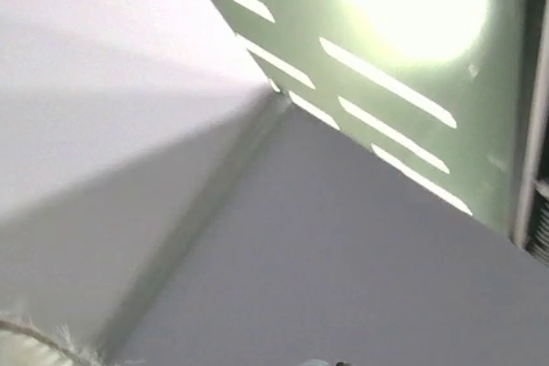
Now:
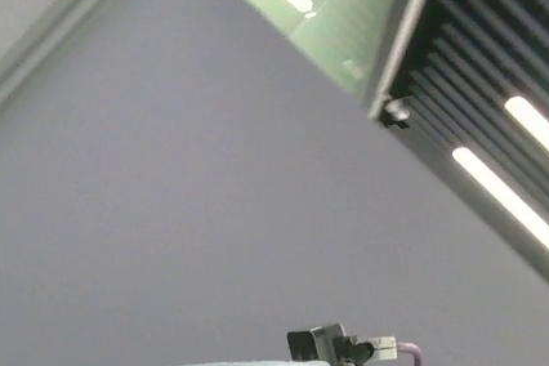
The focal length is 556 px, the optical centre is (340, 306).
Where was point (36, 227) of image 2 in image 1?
[208, 323]
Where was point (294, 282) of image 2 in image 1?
[402, 348]
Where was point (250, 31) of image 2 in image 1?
[353, 156]
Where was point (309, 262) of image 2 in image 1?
[414, 330]
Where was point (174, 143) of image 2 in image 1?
[302, 248]
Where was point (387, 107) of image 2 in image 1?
[538, 190]
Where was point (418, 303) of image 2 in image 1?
[515, 358]
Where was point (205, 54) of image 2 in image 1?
[320, 179]
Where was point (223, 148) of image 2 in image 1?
[338, 247]
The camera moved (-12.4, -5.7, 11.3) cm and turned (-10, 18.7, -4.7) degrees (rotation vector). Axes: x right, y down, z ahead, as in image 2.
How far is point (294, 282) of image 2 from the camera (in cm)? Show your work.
Match in image 1: (402, 348)
Lens distortion: small
Corrected for the turn = (402, 348) rotated by (10, -18.7, 4.7) degrees = (218, 247)
Parallax in x = 218 - 294 = -76 px
Pixels from centre = 218 - 340 = -122 px
Depth = (focal length * move right - pixels from centre * move ahead) / parallax = (556 * (-12.4) - (-122) * 11.3) / (-76) = (-6894.4 - (-1378.6)) / (-76) = -5515.8 / (-76) = 72.6 cm
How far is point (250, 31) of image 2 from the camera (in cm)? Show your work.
Match in image 1: (353, 156)
Lens distortion: small
Corrected for the turn = (353, 156) rotated by (10, -18.7, 4.7) degrees = (179, 29)
Parallax in x = 179 - 250 = -71 px
Pixels from centre = 179 - 340 = -161 px
Depth = (focal length * move right - pixels from centre * move ahead) / parallax = (556 * (-12.4) - (-161) * 11.3) / (-71) = (-6894.4 - (-1819.3)) / (-71) = -5075.1 / (-71) = 71.5 cm
